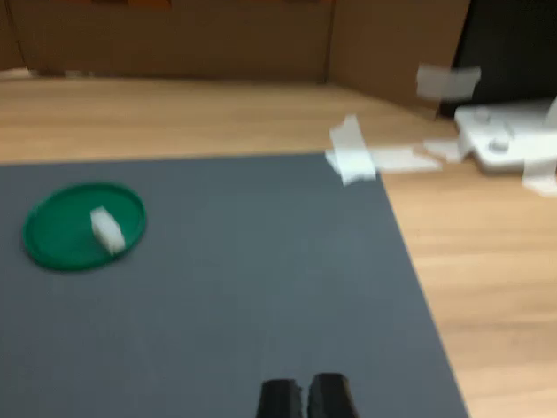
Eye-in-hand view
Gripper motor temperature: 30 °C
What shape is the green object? It is round, like a shallow disc.
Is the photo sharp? No, the photo is noticeably blurry.
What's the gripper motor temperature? The gripper motor temperature is 30 °C.
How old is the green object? I can't tell its age from a photo.
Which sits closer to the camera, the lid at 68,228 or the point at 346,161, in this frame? lid at 68,228
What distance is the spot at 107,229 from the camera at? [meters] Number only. 0.381
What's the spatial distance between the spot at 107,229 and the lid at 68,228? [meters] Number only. 0.043
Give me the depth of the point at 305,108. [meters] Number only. 0.537
